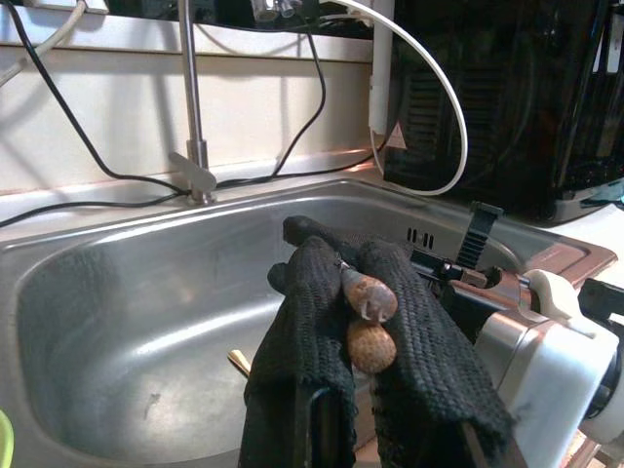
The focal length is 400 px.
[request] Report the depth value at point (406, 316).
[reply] 6.7 centimetres
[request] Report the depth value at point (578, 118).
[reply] 46.3 centimetres
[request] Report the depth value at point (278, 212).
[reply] 59.2 centimetres
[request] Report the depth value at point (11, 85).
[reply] 44.8 centimetres
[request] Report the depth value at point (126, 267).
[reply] 47.5 centimetres
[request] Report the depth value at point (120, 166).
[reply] 55.0 centimetres
